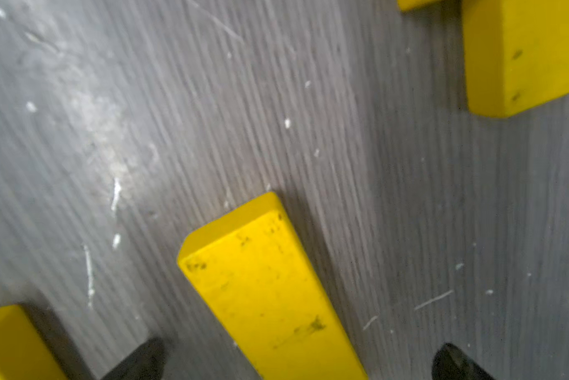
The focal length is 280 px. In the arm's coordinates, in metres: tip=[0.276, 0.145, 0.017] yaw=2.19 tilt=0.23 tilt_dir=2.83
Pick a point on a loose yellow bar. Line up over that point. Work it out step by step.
Loose yellow bar: at (280, 316)
Going straight down, the gripper lands at: (312, 354)
Error right in the image: about -0.011 m
Error up in the image: about 0.025 m
Image right, in the arm's axes = (cos(yaw), sin(yaw)) = (cos(2.19), sin(2.19)) = (-0.580, 0.814)
Image up, in the arm's axes = (-sin(yaw), cos(yaw)) = (-0.814, -0.580)
Move = error right * image right + error up * image up = -0.011 * (-0.580, 0.814) + 0.025 * (-0.814, -0.580) = (-0.014, -0.023) m
Target = tip + move = (0.276, 0.145) + (-0.014, -0.023) = (0.262, 0.122) m
Length of the move = sqrt((-0.014)^2 + (-0.023)^2) = 0.027 m
Lined up before moving (within 0.02 m)? 0.027 >= 0.02, so no
